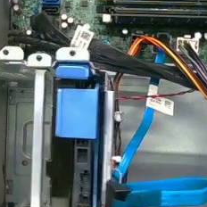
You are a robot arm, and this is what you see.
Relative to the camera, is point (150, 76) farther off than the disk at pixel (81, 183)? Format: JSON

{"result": true}

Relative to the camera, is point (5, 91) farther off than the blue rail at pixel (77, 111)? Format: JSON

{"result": true}

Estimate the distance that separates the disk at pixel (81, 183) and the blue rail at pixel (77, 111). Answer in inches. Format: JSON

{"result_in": 1.6}

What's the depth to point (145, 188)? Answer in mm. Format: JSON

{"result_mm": 230}

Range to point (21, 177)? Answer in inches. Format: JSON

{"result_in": 13.5}

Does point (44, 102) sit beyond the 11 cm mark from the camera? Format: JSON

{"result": true}

